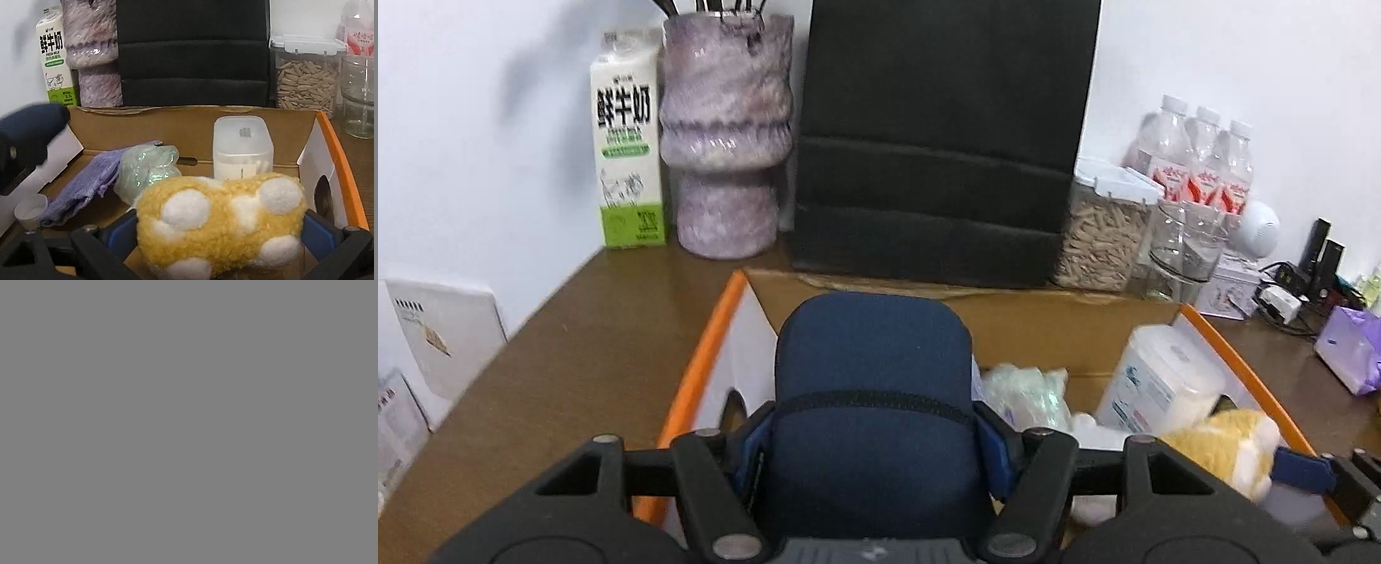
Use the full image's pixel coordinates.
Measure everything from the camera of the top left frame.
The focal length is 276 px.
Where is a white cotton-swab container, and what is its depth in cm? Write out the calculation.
Position in the image: (243, 147)
Edge pixels: (212, 149), (273, 146)
Size in the image = sqrt((273 - 212)**2 + (149 - 146)**2) = 61 px
Physical size ~ 4.2 cm
Depth = focal length * physical size / size in the image = 276 * 4.2 / 61 = 19.0 cm
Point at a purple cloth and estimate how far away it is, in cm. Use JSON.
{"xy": [84, 184], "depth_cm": 23.7}
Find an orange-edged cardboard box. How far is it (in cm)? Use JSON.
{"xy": [344, 162], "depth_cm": 17.9}
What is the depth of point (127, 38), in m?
0.422
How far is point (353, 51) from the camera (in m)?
0.386
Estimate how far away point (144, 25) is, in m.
0.409
